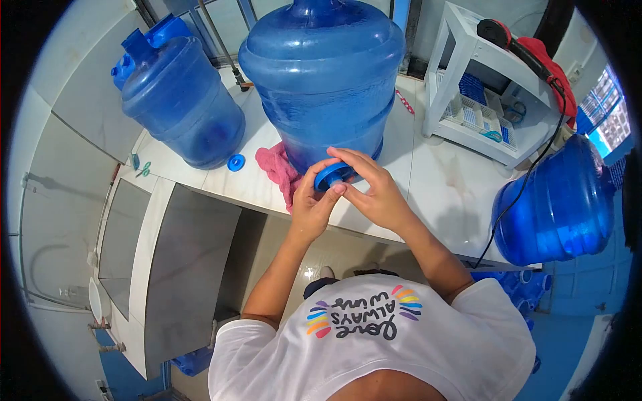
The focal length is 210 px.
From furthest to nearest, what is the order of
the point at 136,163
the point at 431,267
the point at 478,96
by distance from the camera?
the point at 136,163
the point at 478,96
the point at 431,267

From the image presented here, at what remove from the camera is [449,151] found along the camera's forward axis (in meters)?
0.530

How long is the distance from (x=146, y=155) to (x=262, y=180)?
25.60 inches

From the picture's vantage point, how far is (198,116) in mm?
395

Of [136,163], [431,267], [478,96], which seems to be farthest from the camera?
[136,163]

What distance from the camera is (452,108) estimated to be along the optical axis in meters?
0.480

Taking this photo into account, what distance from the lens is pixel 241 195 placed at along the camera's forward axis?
54.1 centimetres

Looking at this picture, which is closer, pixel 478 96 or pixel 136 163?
pixel 478 96

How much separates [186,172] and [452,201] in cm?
83.6

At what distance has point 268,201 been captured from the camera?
53.0cm

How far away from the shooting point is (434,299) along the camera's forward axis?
0.232 m

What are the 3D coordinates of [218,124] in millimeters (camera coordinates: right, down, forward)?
(-323, -228, 533)

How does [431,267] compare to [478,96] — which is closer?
[431,267]

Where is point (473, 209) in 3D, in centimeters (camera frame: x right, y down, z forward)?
(43.0, 2.7, 48.7)

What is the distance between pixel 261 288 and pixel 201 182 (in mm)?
444

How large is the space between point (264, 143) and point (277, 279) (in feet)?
1.339

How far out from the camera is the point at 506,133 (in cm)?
46.2

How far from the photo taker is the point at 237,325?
0.257m

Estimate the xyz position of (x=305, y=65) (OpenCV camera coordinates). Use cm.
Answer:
(-2.3, -15.0, 19.3)

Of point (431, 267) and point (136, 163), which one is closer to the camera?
point (431, 267)

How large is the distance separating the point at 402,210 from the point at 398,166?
0.313 metres

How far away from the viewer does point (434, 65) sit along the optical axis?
0.513 m

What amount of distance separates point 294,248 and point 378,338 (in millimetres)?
178
